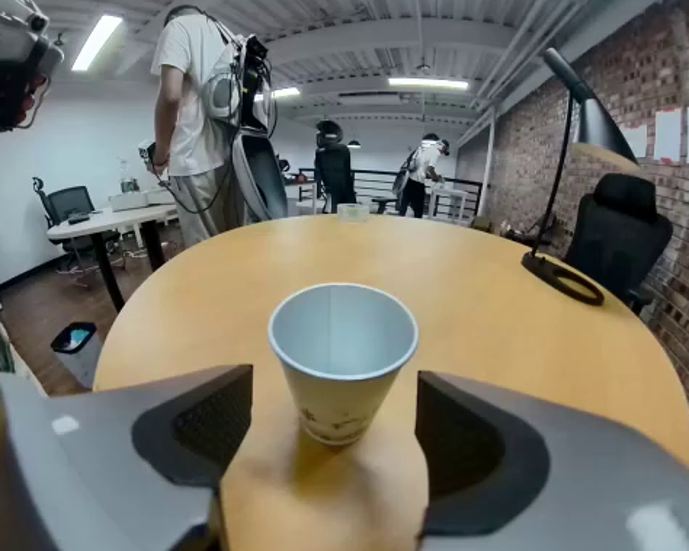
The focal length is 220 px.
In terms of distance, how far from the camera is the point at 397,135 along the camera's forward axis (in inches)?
184.31

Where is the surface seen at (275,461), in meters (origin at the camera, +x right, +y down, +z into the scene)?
(-0.040, 0.111, 0.105)

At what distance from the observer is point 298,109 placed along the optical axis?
433.5 cm

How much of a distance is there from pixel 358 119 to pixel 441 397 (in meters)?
5.95

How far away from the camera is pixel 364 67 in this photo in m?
2.87

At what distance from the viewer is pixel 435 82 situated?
2387 millimetres

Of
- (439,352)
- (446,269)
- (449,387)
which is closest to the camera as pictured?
(449,387)

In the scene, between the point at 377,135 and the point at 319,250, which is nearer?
the point at 319,250

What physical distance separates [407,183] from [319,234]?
3.01m

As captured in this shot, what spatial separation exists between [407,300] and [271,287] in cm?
18.8

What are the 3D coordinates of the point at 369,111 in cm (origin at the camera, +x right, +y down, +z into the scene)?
(62.0, -381.1, 431.9)

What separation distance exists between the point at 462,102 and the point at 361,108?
2268 mm

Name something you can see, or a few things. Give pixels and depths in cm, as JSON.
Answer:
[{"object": "white paper cup", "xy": [340, 361], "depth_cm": 13.4}]

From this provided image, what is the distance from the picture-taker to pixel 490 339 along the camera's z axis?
0.706ft

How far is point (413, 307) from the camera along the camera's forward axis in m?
0.27

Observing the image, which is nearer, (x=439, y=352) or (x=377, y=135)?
(x=439, y=352)

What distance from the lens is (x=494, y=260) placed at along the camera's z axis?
44.3cm

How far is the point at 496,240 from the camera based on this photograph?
0.61m
